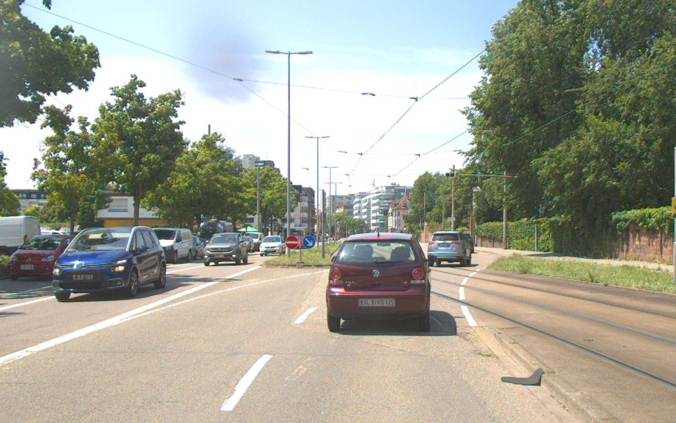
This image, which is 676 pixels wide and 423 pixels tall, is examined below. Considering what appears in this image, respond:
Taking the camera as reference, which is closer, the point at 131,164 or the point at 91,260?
the point at 91,260

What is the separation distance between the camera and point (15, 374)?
824 cm

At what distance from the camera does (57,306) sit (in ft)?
53.7

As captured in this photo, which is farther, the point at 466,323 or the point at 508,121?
the point at 508,121

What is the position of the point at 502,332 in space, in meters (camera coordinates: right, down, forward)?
(2.38, 1.66, 10.76)

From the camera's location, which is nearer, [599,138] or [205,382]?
[205,382]

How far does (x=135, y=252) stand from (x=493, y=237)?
2383 inches

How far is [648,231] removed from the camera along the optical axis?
120ft

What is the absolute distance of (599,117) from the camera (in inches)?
1676

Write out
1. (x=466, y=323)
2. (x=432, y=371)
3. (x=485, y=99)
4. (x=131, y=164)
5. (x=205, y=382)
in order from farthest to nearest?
(x=485, y=99), (x=131, y=164), (x=466, y=323), (x=432, y=371), (x=205, y=382)

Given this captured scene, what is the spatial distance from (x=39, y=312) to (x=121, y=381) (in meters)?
8.14

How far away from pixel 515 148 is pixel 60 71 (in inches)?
1278

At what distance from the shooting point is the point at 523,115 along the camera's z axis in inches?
1923

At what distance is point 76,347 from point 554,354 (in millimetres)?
6175

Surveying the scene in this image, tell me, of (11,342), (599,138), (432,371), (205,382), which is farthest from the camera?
(599,138)

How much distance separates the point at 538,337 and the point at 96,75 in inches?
751

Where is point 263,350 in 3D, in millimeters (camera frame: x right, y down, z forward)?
(-969, 1723, 9789)

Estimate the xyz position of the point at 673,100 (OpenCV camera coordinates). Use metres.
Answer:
(17.66, -5.53, 39.08)

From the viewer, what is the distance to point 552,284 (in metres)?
21.6

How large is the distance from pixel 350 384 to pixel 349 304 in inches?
133

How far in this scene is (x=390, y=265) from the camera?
1081 cm

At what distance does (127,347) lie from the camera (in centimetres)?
1010

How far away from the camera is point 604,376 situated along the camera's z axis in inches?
294
